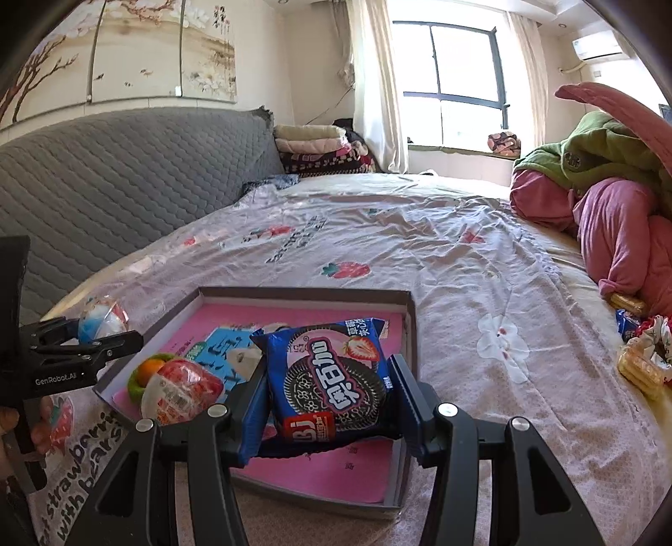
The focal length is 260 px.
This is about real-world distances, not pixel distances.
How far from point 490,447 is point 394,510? Roughly 7.6 centimeters.
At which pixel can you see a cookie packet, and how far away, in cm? 332,378, 9.9 centimeters
